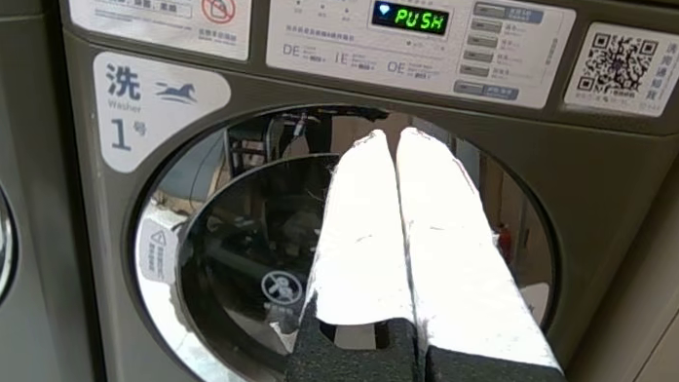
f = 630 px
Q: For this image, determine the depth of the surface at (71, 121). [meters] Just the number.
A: 0.796
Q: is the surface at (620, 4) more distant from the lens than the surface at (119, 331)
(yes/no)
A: No.
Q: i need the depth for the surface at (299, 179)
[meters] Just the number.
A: 0.735
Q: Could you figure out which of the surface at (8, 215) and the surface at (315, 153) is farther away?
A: surface at (8, 215)
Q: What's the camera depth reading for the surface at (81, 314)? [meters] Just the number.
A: 0.976
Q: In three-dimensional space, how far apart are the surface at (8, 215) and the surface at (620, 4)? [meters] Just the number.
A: 0.764
